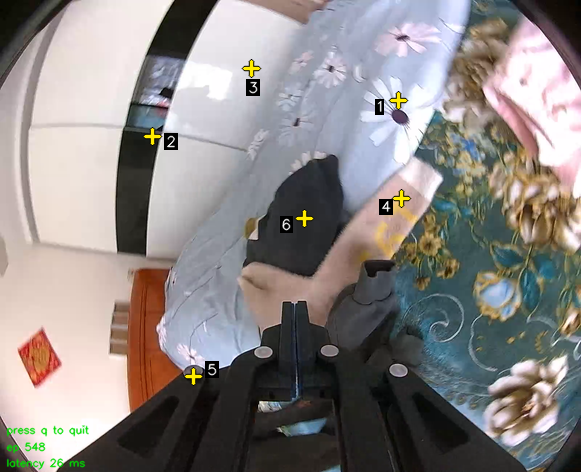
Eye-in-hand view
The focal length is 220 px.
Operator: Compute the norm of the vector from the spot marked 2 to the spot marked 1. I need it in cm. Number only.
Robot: 135.8
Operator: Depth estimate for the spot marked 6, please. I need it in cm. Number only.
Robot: 43.5
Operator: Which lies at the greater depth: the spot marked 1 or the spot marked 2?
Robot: spot marked 2
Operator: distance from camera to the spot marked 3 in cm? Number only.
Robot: 95.3
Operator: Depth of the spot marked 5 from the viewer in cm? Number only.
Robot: 6.4
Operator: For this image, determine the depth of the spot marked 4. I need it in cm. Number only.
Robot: 36.6
